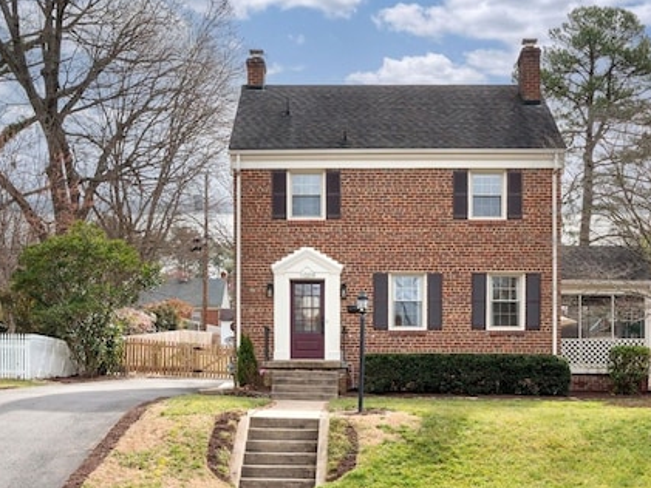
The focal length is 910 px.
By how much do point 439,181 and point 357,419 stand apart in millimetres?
8592

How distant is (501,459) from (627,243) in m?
15.4

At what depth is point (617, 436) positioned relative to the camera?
14837 mm

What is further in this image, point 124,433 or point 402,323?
point 402,323

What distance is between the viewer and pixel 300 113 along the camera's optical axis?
80.1ft

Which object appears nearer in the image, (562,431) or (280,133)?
(562,431)

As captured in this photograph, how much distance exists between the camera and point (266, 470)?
561 inches

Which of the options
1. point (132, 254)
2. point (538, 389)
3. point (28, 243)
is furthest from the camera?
point (28, 243)

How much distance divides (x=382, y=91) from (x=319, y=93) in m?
1.79

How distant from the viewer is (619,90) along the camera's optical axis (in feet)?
126

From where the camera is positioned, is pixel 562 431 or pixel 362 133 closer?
pixel 562 431

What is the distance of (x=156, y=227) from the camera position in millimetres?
40032

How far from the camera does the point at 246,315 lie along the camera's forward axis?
22.7 meters

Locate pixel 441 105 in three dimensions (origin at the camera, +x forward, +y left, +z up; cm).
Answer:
(2475, -318, 380)

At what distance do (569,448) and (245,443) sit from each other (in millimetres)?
5229

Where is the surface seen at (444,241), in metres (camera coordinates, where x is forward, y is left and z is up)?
(22.55, -2.97, 0.06)

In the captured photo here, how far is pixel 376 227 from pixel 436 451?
9.19 metres

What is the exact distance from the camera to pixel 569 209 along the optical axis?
124 ft

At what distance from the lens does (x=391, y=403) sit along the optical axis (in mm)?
18187

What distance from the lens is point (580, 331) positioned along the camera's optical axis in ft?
82.5

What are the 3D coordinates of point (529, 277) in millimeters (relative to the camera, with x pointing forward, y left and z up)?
(22439, -5099, -833)

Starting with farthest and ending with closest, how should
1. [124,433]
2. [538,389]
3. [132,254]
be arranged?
1. [132,254]
2. [538,389]
3. [124,433]

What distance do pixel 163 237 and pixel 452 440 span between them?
87.0 ft
